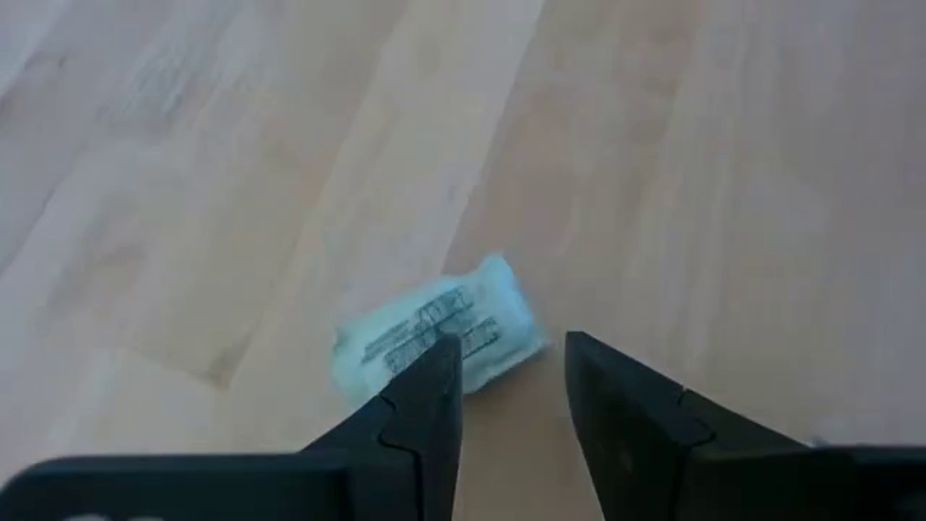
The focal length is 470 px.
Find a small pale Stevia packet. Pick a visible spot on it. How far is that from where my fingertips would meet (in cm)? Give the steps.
Where the fingertips would meet: pixel (510, 347), depth ≈ 11.0 cm
Small pale Stevia packet: pixel (470, 306), depth ≈ 12.1 cm
Forward = object depth − fingertip depth = 12.1 − 11.0 = 1.1 cm
Right of the fingertips ≈ -0.9 cm
Down from the fingertips ≈ -0.9 cm
Distance = √(forward² + right² + down²) = √(1.1² + (-0.9)² + (-0.9)²) = 1.7 cm
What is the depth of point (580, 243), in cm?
12.6
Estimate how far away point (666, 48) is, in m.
0.141
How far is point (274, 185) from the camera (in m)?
0.145
